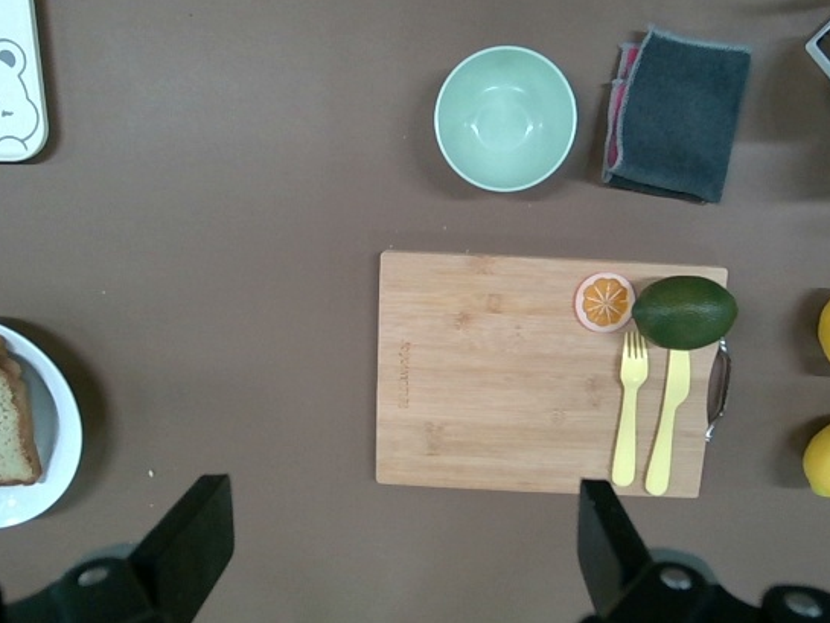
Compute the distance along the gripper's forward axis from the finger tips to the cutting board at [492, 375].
404 mm
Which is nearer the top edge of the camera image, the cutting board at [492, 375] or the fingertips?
the cutting board at [492, 375]
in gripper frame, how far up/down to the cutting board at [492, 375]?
82 mm down
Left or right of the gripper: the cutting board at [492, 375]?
right
